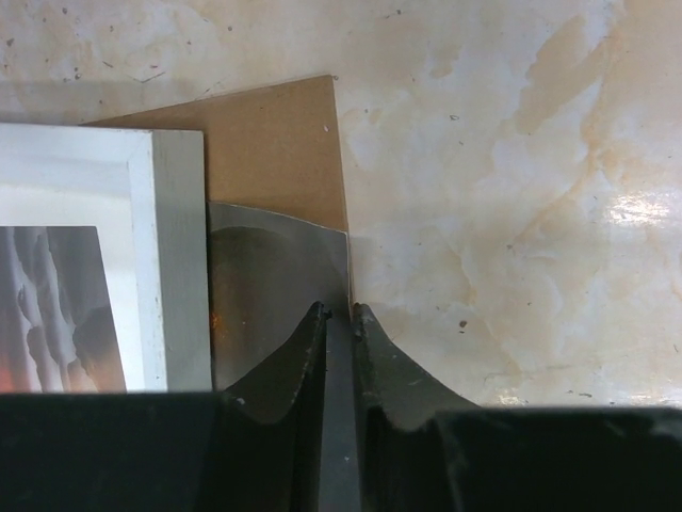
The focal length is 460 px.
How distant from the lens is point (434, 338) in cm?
15.4

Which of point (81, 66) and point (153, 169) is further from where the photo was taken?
point (81, 66)

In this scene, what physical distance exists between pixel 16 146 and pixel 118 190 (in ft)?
0.126

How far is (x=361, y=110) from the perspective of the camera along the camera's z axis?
0.478 feet

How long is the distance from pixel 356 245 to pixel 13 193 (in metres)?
0.173

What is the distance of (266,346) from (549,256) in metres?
0.106

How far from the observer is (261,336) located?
0.179 meters

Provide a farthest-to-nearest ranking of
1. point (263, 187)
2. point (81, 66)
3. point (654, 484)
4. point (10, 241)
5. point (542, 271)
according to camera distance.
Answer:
point (10, 241), point (81, 66), point (263, 187), point (542, 271), point (654, 484)

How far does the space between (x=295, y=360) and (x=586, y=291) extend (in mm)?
88

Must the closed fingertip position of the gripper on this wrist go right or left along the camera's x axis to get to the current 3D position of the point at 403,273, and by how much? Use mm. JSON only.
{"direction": "right", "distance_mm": 21}

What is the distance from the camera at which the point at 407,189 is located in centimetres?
14.6

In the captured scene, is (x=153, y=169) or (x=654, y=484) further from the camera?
(x=153, y=169)

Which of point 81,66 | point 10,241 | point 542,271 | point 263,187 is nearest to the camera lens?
point 542,271

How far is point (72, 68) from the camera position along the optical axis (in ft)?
0.616

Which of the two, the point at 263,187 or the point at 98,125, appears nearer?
the point at 263,187

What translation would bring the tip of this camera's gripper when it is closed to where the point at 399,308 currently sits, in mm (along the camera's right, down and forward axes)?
(20, -1, 7)

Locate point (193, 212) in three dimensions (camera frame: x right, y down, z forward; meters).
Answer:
(-0.053, -0.016, 0.165)

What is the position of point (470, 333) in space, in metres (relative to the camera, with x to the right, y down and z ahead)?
(0.042, 0.025, 0.149)

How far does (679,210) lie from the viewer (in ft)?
0.392

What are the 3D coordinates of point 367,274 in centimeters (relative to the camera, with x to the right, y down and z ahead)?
(0.9, 0.6, 15.8)

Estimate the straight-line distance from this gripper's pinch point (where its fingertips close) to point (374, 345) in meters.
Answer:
0.037

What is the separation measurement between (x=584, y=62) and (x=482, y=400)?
0.105 metres

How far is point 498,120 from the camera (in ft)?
0.431

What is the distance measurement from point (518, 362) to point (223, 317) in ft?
0.363

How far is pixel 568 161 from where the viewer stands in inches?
4.99

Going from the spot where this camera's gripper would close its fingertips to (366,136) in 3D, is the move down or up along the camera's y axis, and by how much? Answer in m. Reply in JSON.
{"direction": "up", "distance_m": 0.058}

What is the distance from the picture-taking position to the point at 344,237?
156 mm
